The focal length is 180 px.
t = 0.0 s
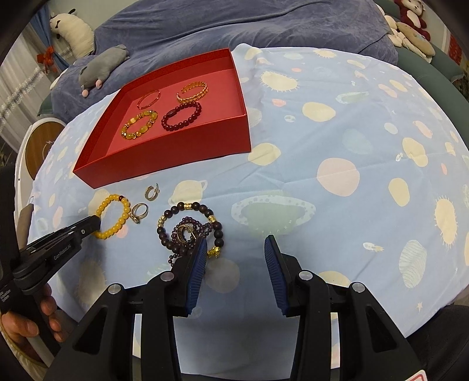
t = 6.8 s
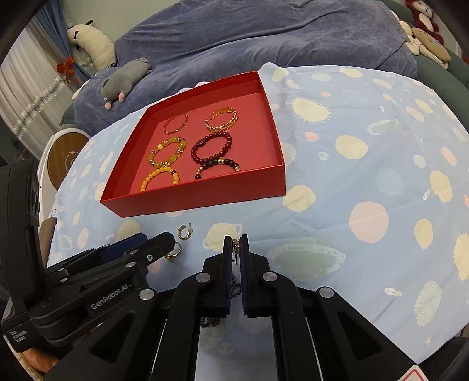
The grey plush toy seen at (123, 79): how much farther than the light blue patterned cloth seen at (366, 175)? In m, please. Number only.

0.618

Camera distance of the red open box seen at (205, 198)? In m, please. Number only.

0.189

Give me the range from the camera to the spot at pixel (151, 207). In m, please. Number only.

0.209

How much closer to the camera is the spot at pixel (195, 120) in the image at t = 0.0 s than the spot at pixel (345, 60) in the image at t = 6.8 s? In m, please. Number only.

0.315

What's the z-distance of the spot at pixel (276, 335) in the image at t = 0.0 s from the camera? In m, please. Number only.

0.108

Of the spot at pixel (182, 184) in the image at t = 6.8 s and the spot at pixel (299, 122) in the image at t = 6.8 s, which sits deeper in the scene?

spot at pixel (299, 122) in the image at t = 6.8 s

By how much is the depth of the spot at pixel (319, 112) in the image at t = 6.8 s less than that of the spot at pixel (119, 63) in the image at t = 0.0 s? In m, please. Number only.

0.530

